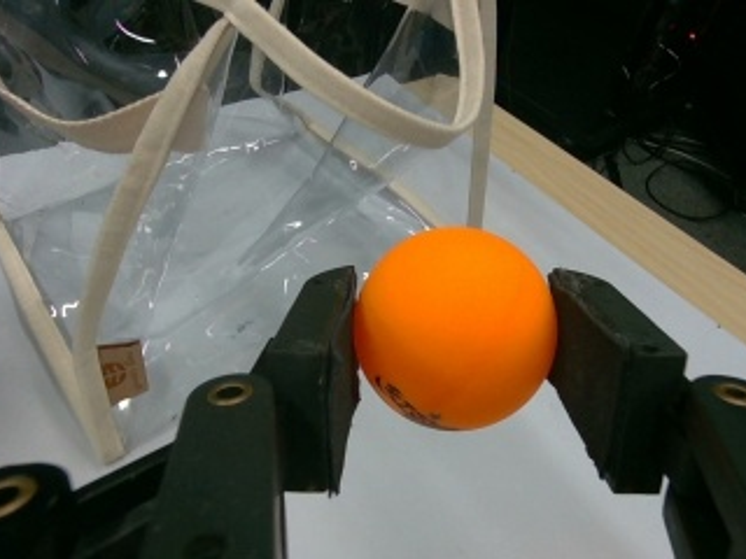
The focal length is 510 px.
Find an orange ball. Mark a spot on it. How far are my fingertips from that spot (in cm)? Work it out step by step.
Where the fingertips would meet: pixel (452, 308), depth ~ 11.2 cm
Orange ball: pixel (455, 317), depth ~ 7.3 cm
Ahead = object depth - fingertip depth = 7.3 - 11.2 = -3.9 cm
Right of the fingertips ~ -0.3 cm
Down from the fingertips ~ -0.1 cm
Straight-line distance = sqrt(ahead**2 + right**2 + down**2) = sqrt((-3.9)**2 + (-0.3)**2 + (-0.1)**2) = 3.9 cm
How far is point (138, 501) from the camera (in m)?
0.06
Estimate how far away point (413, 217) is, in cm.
38.4
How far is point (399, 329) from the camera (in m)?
0.07
